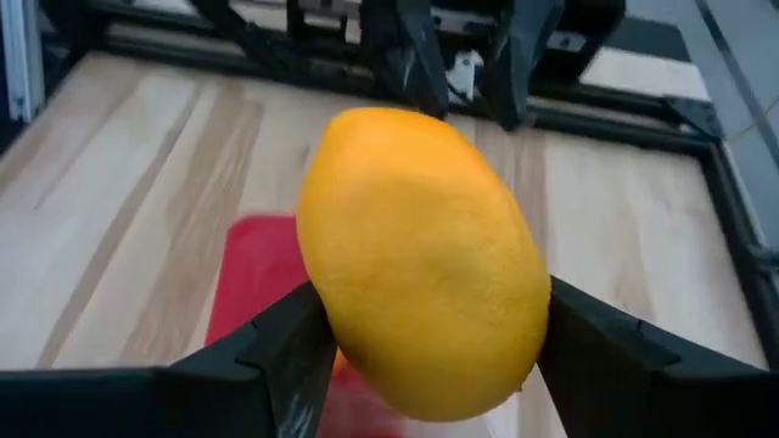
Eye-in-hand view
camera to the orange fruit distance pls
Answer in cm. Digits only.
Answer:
7.9
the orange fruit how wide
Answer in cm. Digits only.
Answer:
4.8
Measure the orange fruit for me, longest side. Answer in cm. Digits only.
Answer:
7.5
